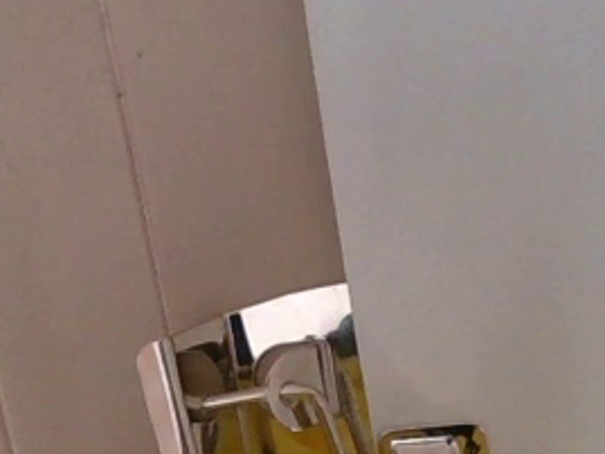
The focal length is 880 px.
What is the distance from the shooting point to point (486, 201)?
82 millimetres

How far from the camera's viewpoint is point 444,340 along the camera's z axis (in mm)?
84

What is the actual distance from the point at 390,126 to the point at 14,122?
1.48 inches

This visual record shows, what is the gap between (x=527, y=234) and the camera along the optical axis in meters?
0.082

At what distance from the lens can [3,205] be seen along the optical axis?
91 millimetres

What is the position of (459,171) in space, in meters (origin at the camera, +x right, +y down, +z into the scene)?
(0.014, -0.005, 0.083)

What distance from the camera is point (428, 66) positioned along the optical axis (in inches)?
3.24

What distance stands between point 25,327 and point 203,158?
27 mm

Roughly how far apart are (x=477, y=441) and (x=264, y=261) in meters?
0.027

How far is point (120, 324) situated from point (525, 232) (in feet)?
0.136

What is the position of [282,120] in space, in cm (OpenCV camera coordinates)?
(-0.2, -1.0, 8.5)

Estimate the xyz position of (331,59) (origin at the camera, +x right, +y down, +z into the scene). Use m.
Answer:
(0.003, -0.015, 0.084)

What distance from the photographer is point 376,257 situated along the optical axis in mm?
85

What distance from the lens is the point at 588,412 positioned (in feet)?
0.271

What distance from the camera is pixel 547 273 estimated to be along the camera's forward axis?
8.2 centimetres

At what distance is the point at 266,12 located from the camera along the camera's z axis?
3.33 inches

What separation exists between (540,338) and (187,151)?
0.038m

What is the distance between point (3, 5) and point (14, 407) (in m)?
0.041
